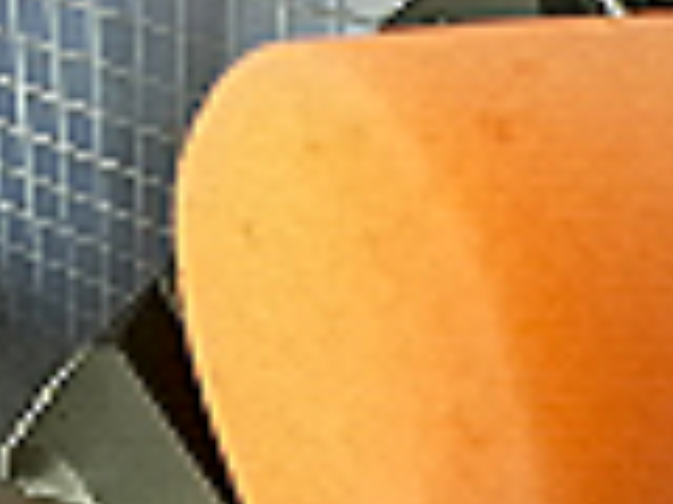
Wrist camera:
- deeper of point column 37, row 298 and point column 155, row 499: Point column 37, row 298.
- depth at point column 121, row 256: 84.8 cm.
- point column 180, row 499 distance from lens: 47.2 cm.
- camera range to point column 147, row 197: 79.1 cm.
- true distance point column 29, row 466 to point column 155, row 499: 12.2 cm.
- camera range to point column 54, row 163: 84.5 cm.
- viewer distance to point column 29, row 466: 55.1 cm.
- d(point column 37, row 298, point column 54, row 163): 20.3 cm.
